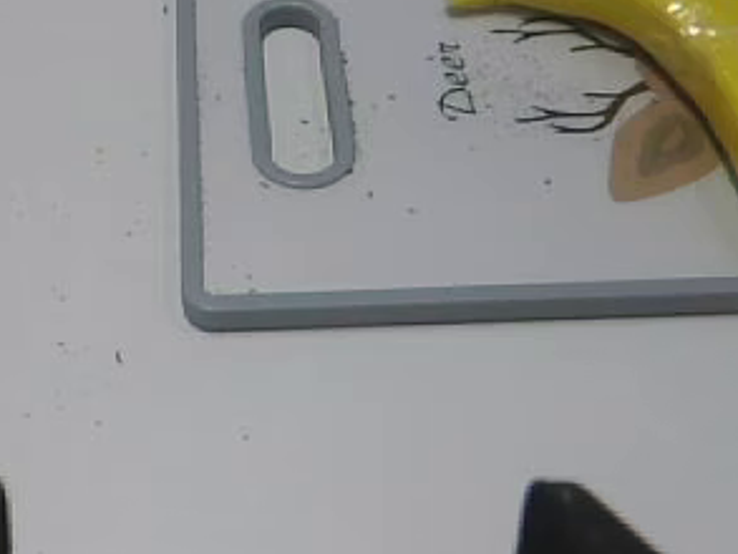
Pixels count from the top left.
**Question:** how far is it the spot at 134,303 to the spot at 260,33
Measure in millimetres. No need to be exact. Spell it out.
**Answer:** one hundred forty-six millimetres

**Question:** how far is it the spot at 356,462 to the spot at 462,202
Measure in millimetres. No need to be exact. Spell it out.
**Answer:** one hundred fifteen millimetres

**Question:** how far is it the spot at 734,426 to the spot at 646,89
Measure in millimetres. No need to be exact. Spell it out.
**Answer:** one hundred fifty-one millimetres

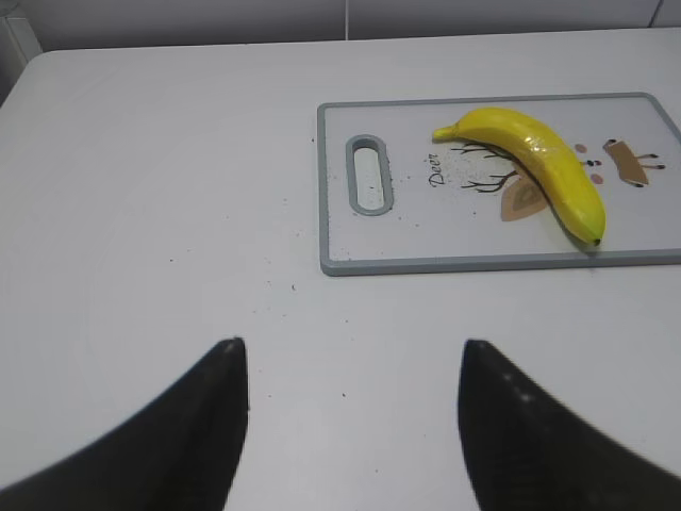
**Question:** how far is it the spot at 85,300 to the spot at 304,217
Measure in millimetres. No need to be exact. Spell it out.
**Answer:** one hundred eighty-eight millimetres

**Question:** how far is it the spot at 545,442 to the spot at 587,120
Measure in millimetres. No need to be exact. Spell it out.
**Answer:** five hundred twenty-five millimetres

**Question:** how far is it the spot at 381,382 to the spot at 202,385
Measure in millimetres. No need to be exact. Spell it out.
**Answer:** two hundred seventy-nine millimetres

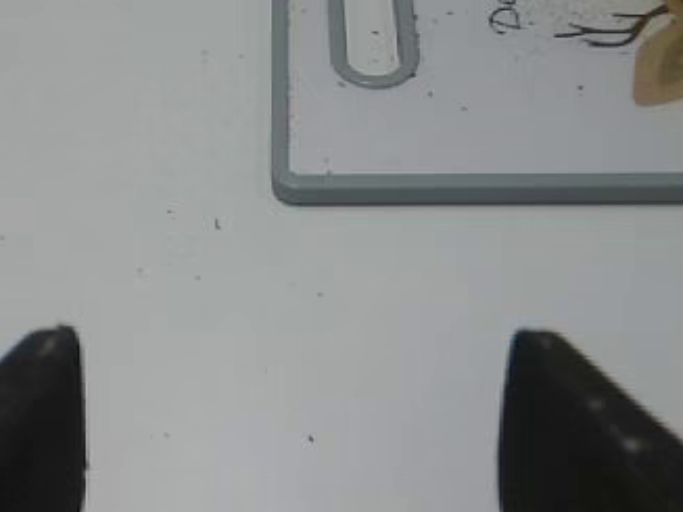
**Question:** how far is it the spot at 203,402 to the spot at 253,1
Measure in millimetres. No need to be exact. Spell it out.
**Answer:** two hundred eleven millimetres

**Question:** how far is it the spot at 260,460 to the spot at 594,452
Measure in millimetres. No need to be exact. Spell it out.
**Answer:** two hundred sixty-six millimetres

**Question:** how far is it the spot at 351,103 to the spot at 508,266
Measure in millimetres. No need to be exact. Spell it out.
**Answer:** one hundred millimetres

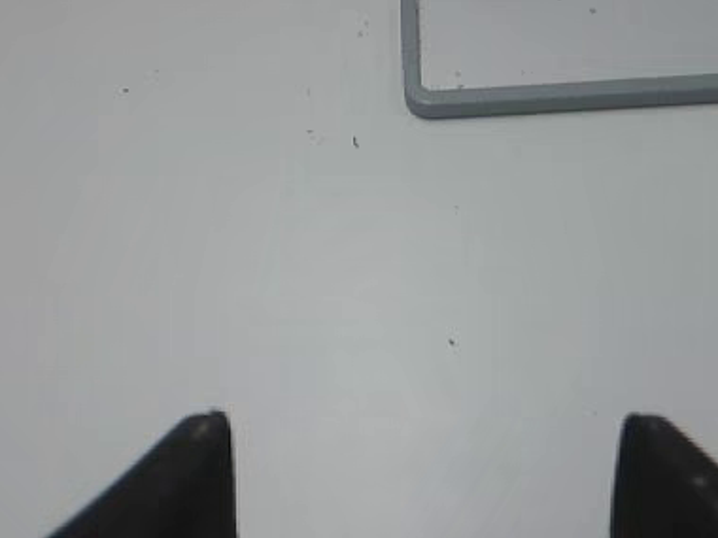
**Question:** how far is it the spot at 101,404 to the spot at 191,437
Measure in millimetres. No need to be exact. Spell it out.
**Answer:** two hundred sixty-eight millimetres

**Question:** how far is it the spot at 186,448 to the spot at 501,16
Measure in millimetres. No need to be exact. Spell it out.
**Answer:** three hundred thirty-six millimetres

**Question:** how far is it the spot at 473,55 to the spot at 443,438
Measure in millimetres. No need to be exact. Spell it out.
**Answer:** one hundred sixty-five millimetres

